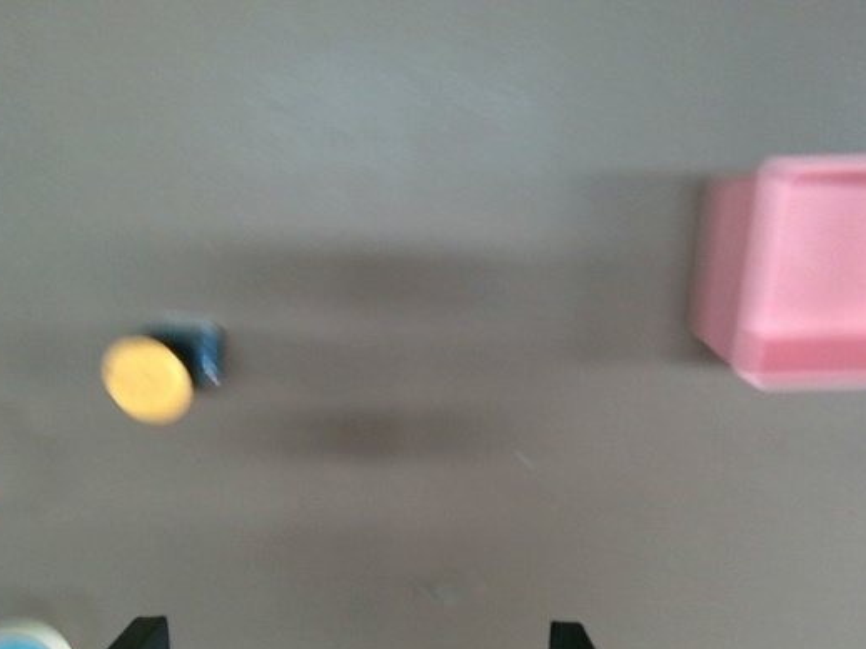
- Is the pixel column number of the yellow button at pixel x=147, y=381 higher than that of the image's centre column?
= no
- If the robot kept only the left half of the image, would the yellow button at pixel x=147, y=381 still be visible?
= yes
